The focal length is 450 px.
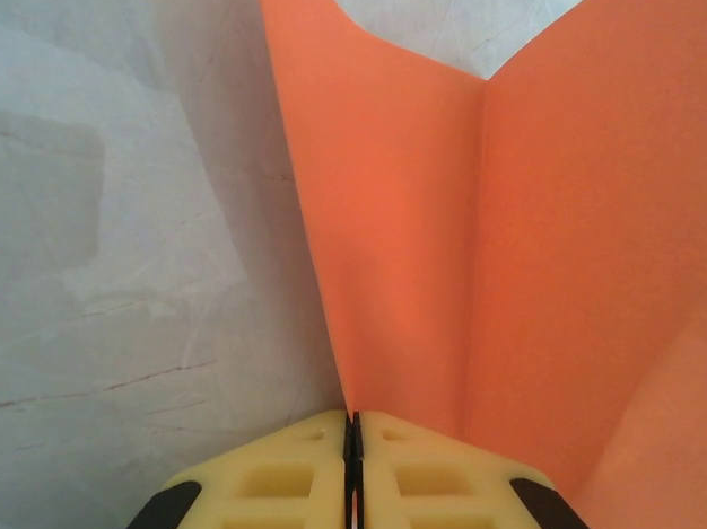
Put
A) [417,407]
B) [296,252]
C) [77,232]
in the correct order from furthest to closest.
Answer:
[417,407], [296,252], [77,232]

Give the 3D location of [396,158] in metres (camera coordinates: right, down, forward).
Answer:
(0.009, -0.023, 0.097)

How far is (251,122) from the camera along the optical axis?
0.074 m

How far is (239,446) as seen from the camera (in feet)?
0.262

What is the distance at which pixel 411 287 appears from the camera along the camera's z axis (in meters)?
0.104

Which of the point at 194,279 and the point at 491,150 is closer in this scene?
the point at 194,279

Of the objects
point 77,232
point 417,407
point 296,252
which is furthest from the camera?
point 417,407

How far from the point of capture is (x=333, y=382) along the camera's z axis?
0.092 m

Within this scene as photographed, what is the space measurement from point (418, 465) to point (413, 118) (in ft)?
0.231

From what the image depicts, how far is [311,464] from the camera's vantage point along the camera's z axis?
0.224 ft

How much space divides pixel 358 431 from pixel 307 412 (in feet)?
0.043

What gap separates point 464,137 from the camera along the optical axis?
0.366 ft

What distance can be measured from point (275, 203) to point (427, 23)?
0.178 ft

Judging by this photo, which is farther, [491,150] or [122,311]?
[491,150]

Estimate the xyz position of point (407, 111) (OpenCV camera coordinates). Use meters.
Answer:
(0.012, -0.034, 0.097)

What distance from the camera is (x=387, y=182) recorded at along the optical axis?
0.096 metres

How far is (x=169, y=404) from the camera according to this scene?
0.071m

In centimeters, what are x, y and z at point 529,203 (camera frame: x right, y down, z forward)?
(4.5, -1.5, 11.3)

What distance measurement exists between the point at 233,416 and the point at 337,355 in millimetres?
24

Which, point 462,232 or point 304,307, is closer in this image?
point 304,307

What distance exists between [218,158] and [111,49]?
2.0 centimetres

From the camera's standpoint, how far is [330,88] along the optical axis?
0.084 m
